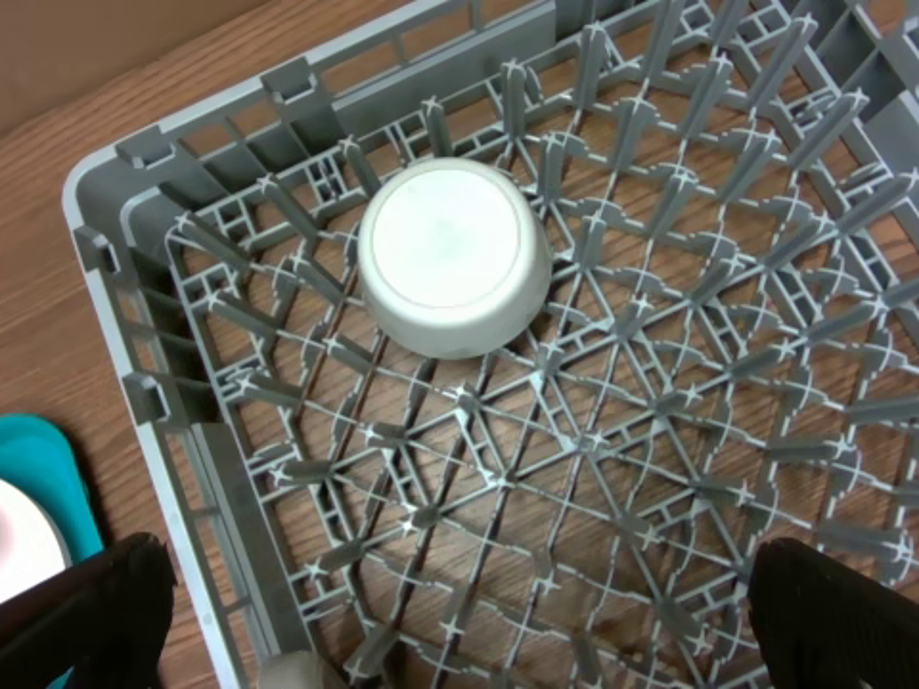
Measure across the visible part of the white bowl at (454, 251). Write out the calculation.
Physical size ≈ 11.0 cm
Edge pixels: (454, 159), (454, 356)
Apparent size = 356 − 159 = 197 px
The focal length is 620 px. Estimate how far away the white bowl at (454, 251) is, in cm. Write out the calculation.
Distance from the camera = focal length × physical size ÷ apparent size = 620 × 11.0 ÷ 197 = 34.6 cm
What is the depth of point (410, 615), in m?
0.39
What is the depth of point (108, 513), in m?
0.42
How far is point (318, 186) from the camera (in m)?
0.44
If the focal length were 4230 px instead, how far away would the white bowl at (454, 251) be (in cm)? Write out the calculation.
Distance from the camera = focal length × physical size ÷ apparent size = 4230 × 11.0 ÷ 197 = 236.2 cm
